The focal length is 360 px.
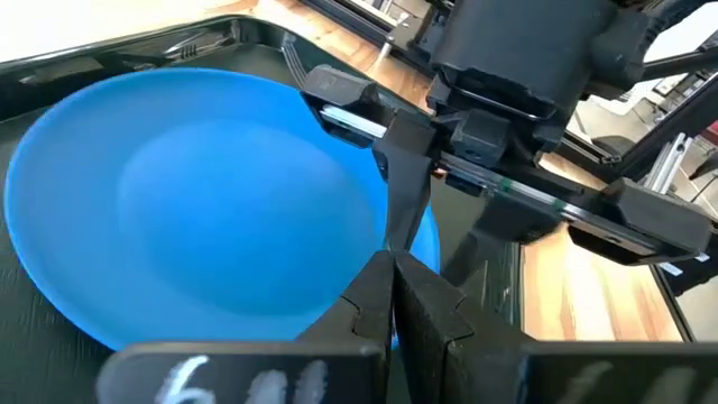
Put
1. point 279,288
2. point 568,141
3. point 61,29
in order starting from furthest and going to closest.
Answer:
point 568,141, point 61,29, point 279,288

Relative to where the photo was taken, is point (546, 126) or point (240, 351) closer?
point (240, 351)

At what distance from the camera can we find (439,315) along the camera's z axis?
0.218 ft

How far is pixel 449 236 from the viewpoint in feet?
1.02

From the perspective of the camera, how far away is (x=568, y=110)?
126 millimetres

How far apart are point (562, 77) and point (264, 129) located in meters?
0.22

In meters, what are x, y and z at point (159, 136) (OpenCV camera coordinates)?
(-0.134, -0.046, 0.239)

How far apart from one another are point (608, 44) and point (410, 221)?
0.10 metres

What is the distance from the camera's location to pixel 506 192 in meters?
0.16

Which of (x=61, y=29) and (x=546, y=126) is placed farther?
(x=61, y=29)

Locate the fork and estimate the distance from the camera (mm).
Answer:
(185, 48), 324 mm

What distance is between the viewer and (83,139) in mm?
203

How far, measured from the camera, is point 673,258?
142 millimetres

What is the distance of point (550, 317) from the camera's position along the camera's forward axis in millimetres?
294

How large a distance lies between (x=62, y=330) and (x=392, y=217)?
5.95 inches

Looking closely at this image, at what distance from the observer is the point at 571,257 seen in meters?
0.37

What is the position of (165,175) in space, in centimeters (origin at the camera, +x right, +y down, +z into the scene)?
(-12.2, -1.8, 22.4)

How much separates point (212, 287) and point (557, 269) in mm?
308
